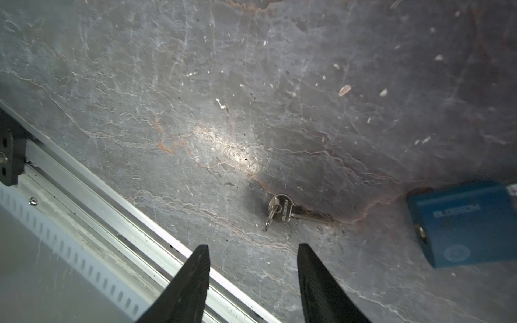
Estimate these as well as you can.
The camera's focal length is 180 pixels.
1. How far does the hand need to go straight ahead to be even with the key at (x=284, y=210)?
Roughly 3.3 cm.
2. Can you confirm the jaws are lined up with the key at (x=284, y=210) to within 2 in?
yes
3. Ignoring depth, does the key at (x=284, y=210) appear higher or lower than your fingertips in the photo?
The key at (x=284, y=210) is higher in the photo.
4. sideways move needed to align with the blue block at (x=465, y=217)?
Looks like 10.1 cm right.
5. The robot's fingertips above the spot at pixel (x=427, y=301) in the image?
Yes.
